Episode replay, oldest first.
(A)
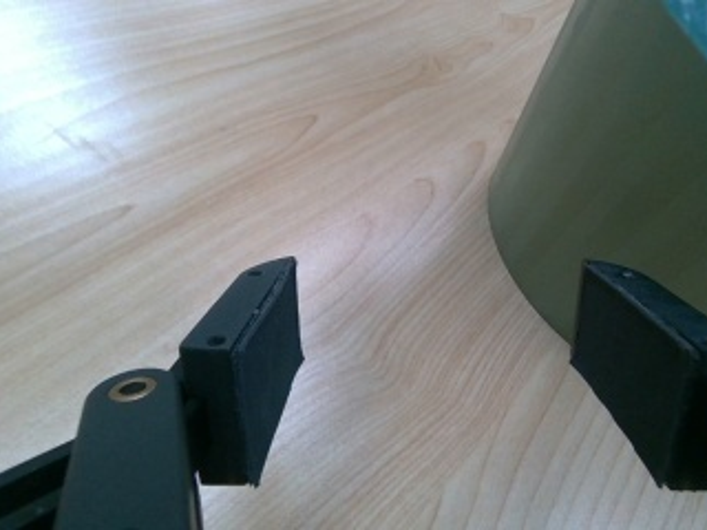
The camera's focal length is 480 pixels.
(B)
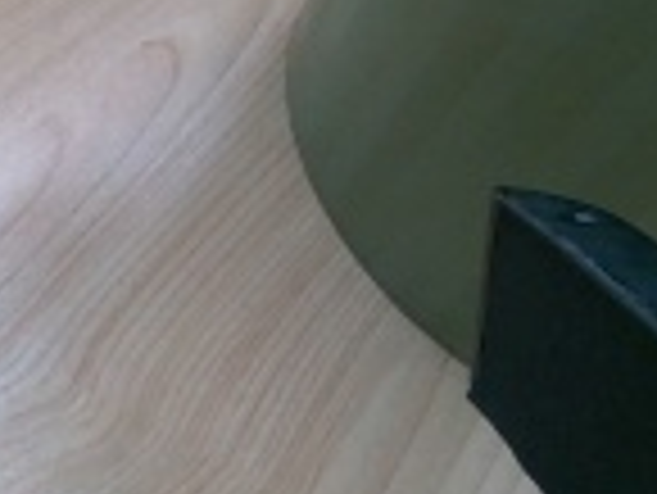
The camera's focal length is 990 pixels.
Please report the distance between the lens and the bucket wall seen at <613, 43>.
16.6 centimetres or so.

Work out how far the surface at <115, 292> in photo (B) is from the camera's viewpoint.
Roughly 20.7 centimetres.

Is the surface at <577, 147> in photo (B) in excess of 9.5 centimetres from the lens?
Yes.

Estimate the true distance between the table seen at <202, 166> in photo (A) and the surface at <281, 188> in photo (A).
Roughly 3.4 centimetres.

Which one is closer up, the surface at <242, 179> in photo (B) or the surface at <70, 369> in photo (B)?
The surface at <70, 369> in photo (B) is nearer the lens.

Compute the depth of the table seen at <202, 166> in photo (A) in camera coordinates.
Its depth is about 20.9 centimetres.

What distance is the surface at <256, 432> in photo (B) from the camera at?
It's about 20.5 centimetres away.

